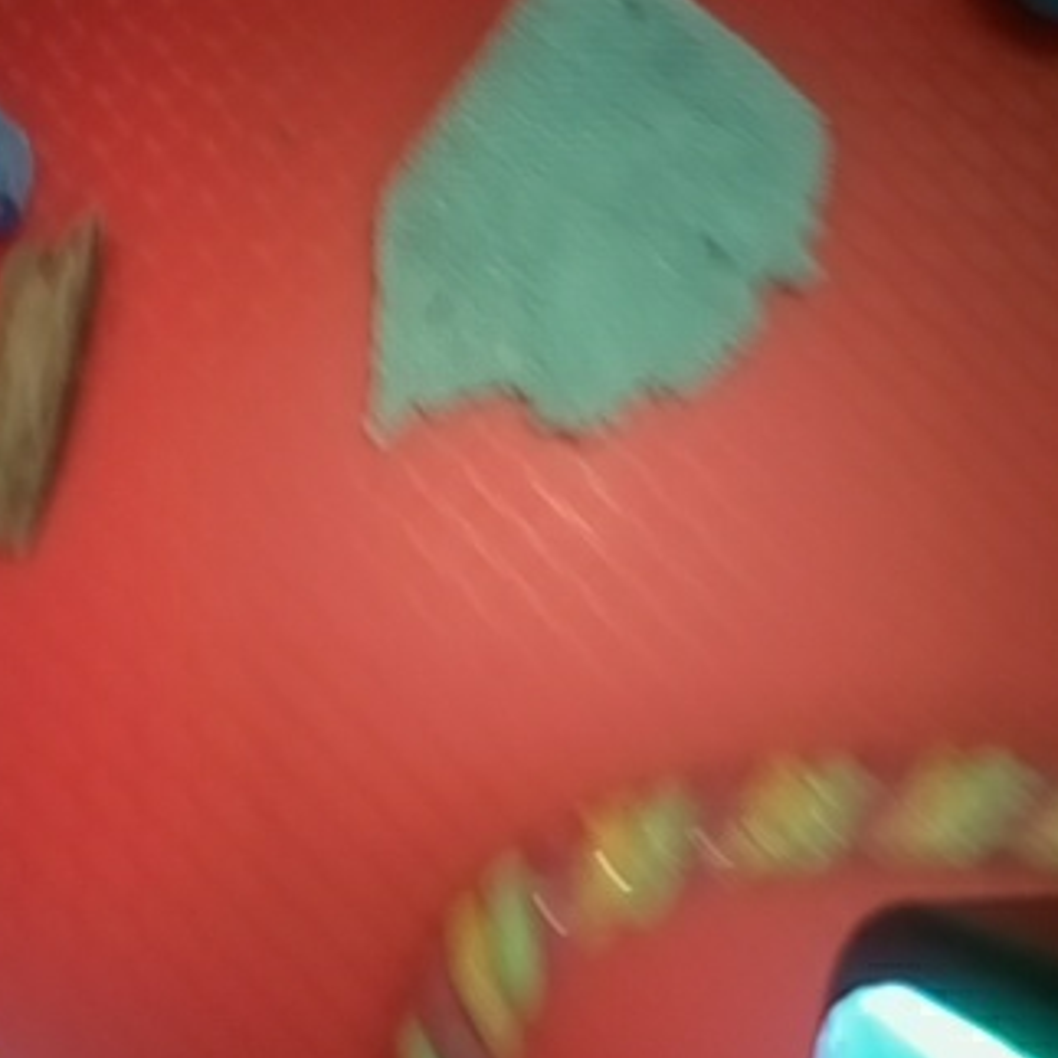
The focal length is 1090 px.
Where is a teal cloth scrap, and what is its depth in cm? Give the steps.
Pixel: (594, 221)
Edges: (493, 395), (732, 35)
Span in the image = sqrt((732 - 493)^2 + (395 - 35)^2) = 432 px
True span: about 8.5 cm
Depth = focal length * true span / span in the image = 1090 * 8.5 / 432 = 21.4 cm
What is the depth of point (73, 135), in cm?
21.7
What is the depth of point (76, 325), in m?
0.207
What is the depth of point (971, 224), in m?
0.217
